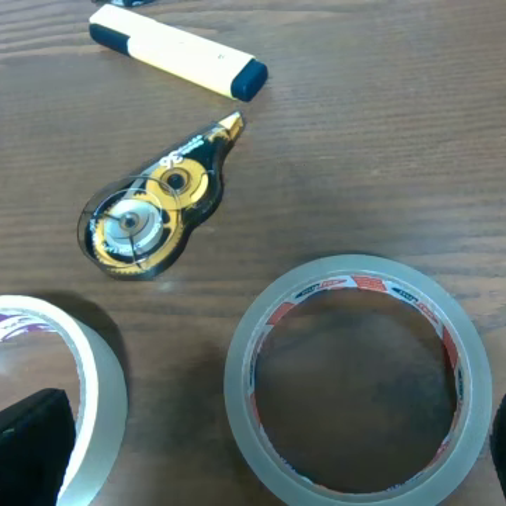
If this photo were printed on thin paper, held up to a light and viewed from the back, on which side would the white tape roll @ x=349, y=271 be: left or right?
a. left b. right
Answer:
a. left
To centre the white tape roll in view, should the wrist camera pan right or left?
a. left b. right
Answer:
b. right
